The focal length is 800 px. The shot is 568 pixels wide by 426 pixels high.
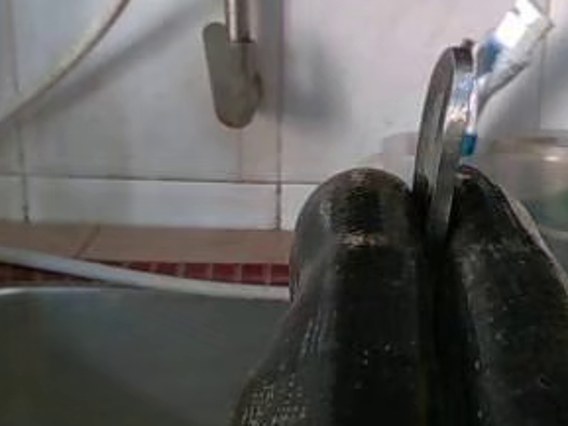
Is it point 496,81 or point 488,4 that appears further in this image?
point 488,4

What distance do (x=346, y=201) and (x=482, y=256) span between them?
1.8 centimetres

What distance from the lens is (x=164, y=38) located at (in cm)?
56.3

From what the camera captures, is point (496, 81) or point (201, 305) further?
point (201, 305)

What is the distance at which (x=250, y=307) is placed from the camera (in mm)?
536

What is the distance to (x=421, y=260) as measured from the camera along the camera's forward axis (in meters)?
0.080

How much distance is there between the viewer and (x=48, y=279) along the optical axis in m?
0.547

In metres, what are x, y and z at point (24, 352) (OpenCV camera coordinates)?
(-0.171, 0.091, 0.550)

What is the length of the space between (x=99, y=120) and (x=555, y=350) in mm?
554

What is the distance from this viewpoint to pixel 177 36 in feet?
1.845

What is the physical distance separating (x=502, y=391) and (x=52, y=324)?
521mm

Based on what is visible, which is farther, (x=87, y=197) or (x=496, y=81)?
(x=87, y=197)

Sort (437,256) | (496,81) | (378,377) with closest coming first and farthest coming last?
(378,377)
(437,256)
(496,81)

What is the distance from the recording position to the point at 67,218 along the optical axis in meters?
0.616

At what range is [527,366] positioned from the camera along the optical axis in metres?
0.062

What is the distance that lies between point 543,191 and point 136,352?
29.1cm

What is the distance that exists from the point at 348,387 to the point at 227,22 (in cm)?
49.3

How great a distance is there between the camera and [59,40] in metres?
0.568

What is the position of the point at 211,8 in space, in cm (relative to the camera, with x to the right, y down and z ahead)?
(-5.1, -14.4, 55.3)

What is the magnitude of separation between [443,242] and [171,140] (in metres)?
0.521

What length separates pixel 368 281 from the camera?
7.1 cm

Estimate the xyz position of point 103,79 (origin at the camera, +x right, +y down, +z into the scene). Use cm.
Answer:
(-13.0, -9.7, 57.7)

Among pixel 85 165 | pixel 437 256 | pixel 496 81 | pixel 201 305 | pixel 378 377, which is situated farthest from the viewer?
pixel 85 165
